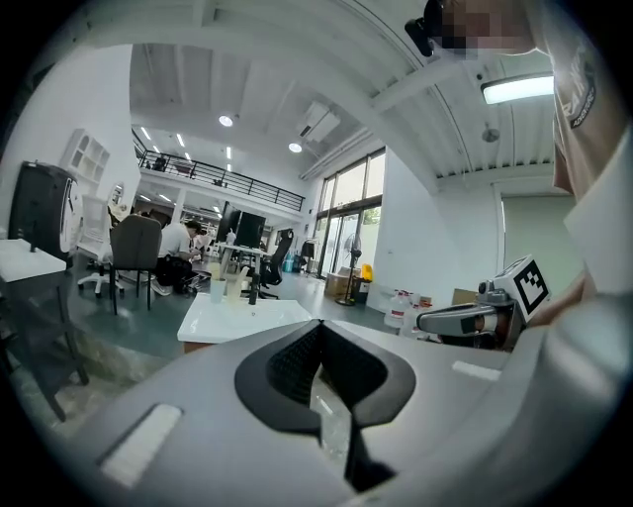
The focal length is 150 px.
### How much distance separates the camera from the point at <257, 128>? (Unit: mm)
4678

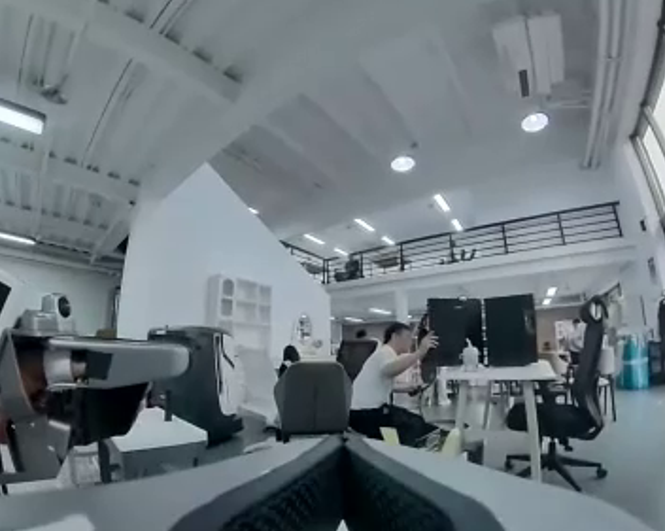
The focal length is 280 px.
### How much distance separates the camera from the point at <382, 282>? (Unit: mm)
6638

